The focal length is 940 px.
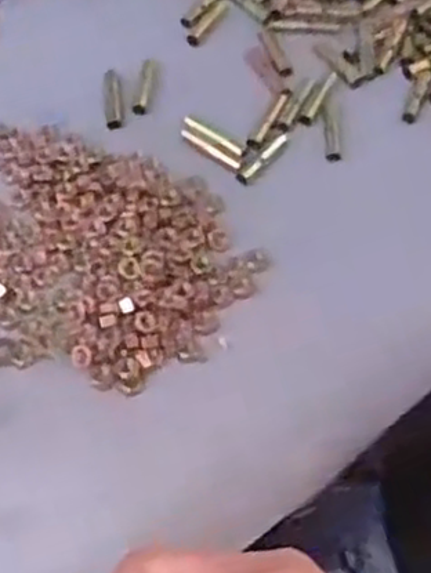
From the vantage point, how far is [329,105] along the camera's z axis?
0.597 meters

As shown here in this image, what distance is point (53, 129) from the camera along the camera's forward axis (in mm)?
572

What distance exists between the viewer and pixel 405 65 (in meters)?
0.628

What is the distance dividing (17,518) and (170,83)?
0.292m

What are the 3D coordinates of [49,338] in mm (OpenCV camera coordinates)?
(-87, 27, 484)

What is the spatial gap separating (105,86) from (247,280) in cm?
17.2

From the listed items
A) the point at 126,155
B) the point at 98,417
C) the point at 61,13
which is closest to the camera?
the point at 98,417

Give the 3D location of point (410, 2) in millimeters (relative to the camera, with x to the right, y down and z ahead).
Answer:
(134, -197, 659)

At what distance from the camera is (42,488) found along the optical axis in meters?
0.452

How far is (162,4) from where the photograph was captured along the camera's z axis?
2.126 ft

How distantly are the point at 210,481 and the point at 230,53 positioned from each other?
0.952 ft

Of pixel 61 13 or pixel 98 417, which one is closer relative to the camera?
pixel 98 417

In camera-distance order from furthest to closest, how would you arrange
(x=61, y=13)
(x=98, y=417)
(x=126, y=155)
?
1. (x=61, y=13)
2. (x=126, y=155)
3. (x=98, y=417)

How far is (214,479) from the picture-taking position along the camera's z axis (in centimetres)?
47.5

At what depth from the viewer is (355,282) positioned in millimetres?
563

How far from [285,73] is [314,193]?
95 mm

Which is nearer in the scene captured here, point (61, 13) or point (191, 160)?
point (191, 160)

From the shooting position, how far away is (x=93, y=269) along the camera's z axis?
20.18 inches

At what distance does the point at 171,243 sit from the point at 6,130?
134 mm

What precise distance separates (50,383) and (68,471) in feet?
0.149

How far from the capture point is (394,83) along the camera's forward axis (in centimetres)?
61.5

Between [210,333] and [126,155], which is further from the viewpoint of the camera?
[126,155]

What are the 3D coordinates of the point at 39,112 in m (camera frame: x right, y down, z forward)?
(-0.113, -0.112, 0.590)
